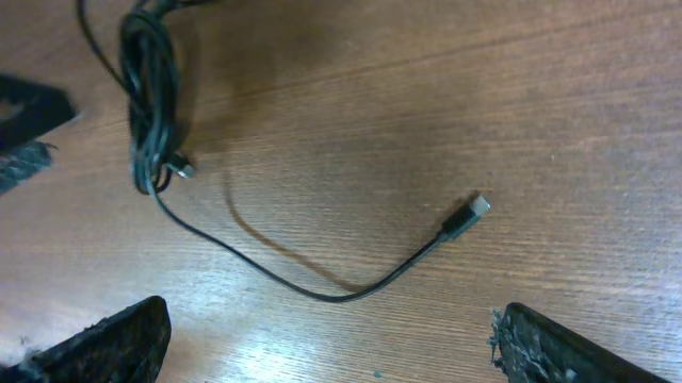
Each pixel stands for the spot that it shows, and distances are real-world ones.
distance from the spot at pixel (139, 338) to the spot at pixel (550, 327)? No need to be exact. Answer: 94 millimetres
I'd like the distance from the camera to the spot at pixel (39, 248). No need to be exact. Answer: 356 millimetres
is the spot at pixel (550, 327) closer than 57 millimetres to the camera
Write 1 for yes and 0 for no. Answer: 0
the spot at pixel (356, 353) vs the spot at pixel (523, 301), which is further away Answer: The spot at pixel (356, 353)
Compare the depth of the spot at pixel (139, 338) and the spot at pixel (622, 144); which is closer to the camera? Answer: The spot at pixel (139, 338)
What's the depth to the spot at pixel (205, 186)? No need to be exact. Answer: 240 millimetres
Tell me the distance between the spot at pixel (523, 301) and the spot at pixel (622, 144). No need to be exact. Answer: 76 millimetres
